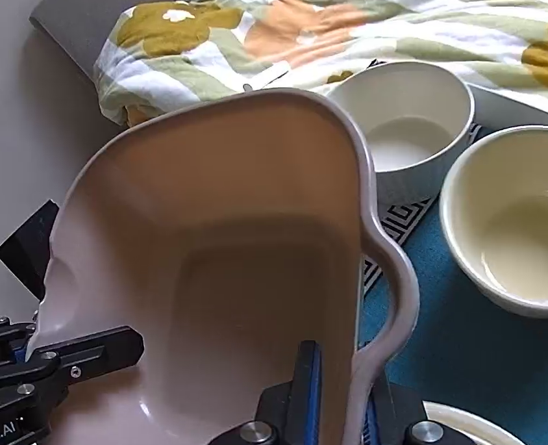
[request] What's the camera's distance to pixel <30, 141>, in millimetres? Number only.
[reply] 1052
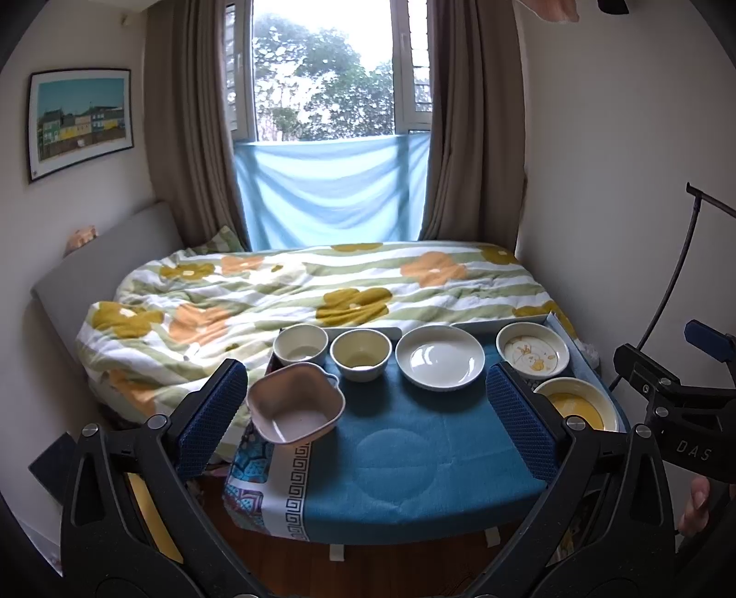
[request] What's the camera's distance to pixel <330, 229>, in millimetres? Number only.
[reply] 1710
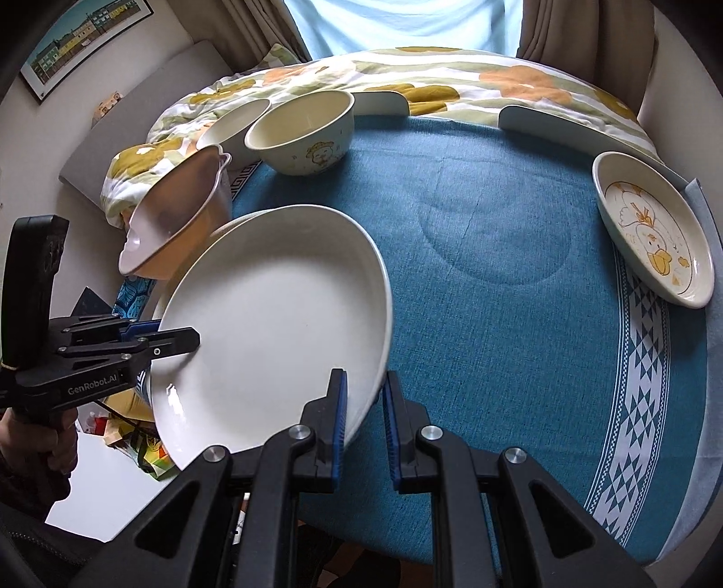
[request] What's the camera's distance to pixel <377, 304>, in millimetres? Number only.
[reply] 124
